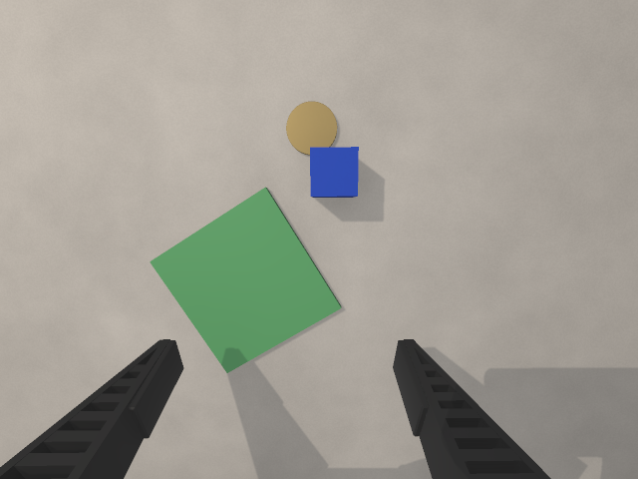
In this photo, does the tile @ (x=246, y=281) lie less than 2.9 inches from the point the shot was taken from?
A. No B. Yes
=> A. No
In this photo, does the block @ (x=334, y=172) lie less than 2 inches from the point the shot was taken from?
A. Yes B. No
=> B. No
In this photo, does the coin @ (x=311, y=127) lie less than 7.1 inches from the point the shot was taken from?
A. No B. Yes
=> B. Yes
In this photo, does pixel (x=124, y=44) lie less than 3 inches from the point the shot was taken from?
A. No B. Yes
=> A. No
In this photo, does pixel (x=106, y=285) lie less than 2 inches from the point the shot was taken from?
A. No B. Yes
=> A. No
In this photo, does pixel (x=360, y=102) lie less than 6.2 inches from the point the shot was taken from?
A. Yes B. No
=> A. Yes
